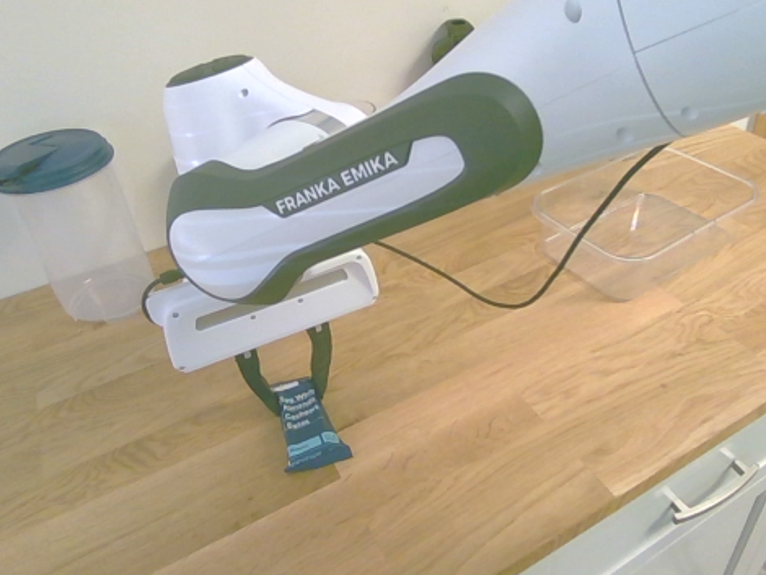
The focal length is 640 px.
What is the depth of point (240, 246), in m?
0.375
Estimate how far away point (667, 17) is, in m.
0.276
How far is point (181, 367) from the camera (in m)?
0.566
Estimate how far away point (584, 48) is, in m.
0.291
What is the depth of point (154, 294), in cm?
53.9
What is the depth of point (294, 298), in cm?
58.5
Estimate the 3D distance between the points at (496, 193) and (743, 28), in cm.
12.7
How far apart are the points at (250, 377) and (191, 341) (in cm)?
7.7
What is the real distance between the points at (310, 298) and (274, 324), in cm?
4.0
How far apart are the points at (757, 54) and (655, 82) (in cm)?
4.0
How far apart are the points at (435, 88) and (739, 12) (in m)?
0.132
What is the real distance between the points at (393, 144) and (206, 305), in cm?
30.2
